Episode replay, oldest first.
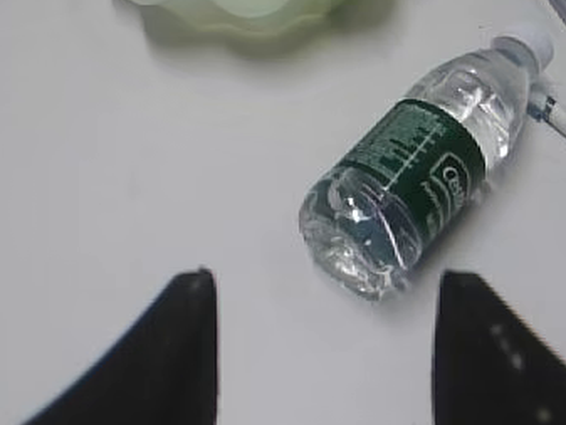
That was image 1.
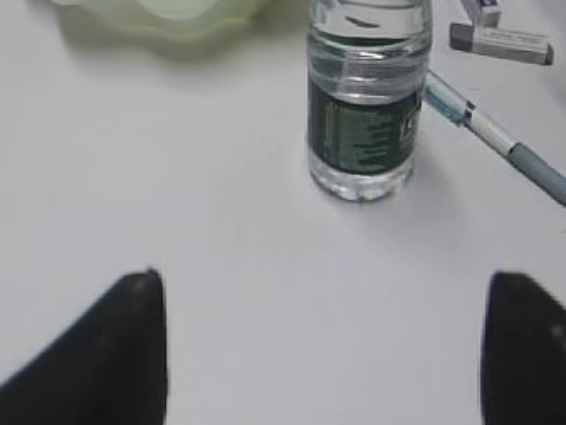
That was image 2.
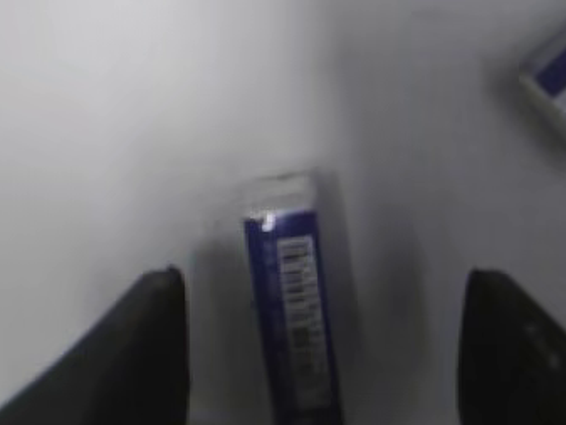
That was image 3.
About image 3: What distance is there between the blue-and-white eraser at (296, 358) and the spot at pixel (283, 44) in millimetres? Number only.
49
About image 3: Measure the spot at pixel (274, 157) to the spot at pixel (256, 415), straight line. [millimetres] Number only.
46
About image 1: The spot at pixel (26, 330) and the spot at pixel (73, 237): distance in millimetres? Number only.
54
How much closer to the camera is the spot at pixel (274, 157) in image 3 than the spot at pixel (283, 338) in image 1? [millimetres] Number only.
257
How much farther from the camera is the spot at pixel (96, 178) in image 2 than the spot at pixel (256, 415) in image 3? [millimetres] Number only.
300
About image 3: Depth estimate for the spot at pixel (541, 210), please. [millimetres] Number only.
138
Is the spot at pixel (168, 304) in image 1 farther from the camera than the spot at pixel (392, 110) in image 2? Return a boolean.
False
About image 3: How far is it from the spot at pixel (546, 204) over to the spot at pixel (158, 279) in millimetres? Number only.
66
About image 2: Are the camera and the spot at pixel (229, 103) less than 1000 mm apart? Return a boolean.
True
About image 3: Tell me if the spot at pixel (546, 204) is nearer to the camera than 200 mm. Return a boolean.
True
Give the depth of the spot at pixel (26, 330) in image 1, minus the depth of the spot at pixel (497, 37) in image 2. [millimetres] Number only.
-90
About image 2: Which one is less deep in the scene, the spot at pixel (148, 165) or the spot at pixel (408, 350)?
spot at pixel (408, 350)
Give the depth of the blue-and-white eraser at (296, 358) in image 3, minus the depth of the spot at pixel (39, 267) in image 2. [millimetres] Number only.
-290
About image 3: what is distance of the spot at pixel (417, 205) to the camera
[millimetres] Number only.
139
